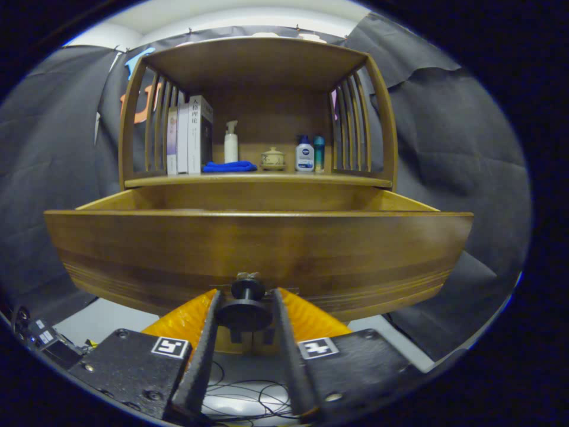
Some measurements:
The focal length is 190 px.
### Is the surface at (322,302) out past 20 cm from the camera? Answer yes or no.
No

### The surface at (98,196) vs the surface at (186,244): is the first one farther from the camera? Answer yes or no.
Yes

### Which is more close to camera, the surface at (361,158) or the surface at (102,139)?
The surface at (361,158)

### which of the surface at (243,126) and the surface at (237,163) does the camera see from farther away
The surface at (243,126)

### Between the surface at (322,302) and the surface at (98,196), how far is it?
Roughly 132.8 cm

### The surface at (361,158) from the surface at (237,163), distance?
Roughly 33.3 cm

